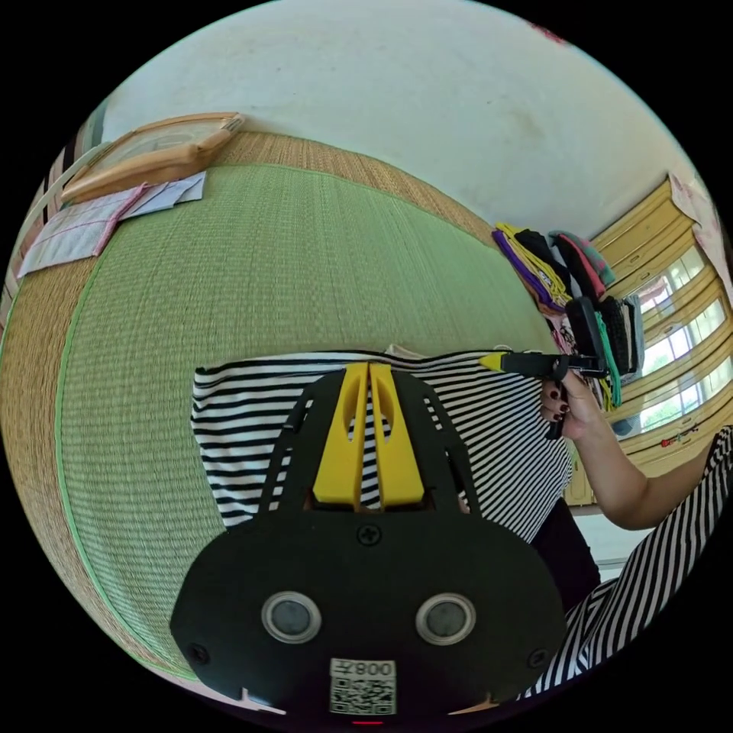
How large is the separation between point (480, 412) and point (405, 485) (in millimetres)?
339

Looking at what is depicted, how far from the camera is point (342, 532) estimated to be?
0.048 metres

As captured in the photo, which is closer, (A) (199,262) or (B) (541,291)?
(A) (199,262)

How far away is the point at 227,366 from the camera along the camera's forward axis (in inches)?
7.82

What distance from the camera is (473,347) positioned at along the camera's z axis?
433 mm

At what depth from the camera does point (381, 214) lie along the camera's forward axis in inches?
18.38

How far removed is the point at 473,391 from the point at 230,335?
38.2 centimetres

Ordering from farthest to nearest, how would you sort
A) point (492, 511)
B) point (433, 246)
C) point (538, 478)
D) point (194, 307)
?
point (433, 246)
point (538, 478)
point (492, 511)
point (194, 307)

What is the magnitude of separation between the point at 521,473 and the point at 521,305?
69.1 cm

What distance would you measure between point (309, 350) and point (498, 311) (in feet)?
1.931

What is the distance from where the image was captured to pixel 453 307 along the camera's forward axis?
450mm

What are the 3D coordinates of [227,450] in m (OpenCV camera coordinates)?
(-0.133, 0.072, 0.171)

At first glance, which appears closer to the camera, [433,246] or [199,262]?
[199,262]

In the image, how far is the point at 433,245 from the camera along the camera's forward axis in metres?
0.521

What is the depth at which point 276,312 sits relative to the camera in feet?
0.851

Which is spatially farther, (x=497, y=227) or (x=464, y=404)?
(x=497, y=227)

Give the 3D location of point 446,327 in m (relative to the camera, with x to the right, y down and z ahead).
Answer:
(0.155, -0.092, 0.409)

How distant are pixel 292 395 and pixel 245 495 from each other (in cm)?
11.3

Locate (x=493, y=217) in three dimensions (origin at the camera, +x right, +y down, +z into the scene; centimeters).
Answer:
(79.6, -99.2, 101.6)

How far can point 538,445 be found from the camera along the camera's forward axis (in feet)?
1.350

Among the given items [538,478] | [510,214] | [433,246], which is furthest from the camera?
[510,214]

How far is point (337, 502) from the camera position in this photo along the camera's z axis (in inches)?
2.39
